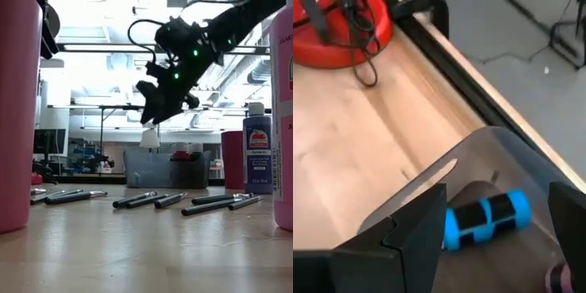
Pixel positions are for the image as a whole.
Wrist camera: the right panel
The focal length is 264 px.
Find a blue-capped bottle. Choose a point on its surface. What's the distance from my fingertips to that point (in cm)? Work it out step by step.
Where the fingertips would meet: at (503, 191), depth ≈ 10.9 cm
Blue-capped bottle: at (485, 219), depth ≈ 21.7 cm
Forward = object depth − fingertip depth = 21.7 − 10.9 = 10.8 cm
Right of the fingertips ≈ -0.4 cm
Down from the fingertips ≈ 4.1 cm
Distance = √(forward² + right² + down²) = √(10.8² + (-0.4)² + 4.1²) = 11.6 cm
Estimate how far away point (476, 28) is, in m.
1.70
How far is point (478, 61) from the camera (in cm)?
154.5
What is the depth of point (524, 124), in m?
0.31
